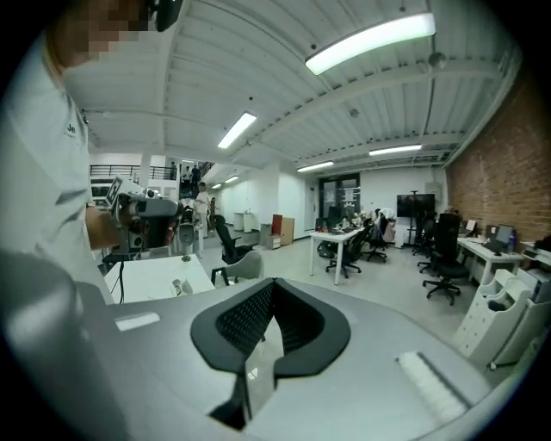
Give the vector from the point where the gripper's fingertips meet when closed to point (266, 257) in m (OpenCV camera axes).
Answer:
(-0.214, 0.997, 3.017)

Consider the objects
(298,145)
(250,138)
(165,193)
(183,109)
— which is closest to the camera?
(183,109)

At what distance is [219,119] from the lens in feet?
6.787

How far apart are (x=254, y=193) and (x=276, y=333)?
15.050 feet

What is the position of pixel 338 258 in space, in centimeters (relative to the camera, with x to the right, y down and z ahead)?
(95.0, 66.2, 178.2)

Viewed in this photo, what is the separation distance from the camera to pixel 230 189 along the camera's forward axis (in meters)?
6.421

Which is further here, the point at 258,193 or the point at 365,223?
the point at 258,193

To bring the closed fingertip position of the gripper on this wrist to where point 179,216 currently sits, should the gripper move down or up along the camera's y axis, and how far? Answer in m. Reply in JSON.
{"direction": "up", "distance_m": 0.049}

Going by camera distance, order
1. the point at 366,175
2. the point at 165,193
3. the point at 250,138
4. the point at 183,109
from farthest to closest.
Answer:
the point at 165,193 > the point at 366,175 > the point at 250,138 > the point at 183,109

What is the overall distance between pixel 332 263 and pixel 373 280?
0.897 metres

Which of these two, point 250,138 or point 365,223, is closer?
point 365,223

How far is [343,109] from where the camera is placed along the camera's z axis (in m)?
1.739

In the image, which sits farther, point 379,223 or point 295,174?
point 295,174

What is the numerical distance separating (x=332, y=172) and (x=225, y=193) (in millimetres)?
5309

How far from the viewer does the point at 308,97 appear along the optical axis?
158.7 cm

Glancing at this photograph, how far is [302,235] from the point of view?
4.962 m

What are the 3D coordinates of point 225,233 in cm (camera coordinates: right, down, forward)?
(-72.3, 28.0, 182.4)

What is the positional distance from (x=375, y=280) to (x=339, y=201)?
339.5cm

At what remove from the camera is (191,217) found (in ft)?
8.040

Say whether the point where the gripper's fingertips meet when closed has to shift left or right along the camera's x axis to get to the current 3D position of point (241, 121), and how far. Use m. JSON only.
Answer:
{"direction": "left", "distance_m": 0.503}

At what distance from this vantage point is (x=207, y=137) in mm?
2678

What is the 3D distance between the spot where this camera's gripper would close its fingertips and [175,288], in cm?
72.7

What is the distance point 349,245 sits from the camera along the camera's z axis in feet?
6.864

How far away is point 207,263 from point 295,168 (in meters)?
4.104

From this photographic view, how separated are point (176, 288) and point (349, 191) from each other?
5.166 metres

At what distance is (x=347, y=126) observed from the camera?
2184mm

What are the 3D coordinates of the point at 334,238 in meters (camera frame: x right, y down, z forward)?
(0.889, 0.354, 1.843)
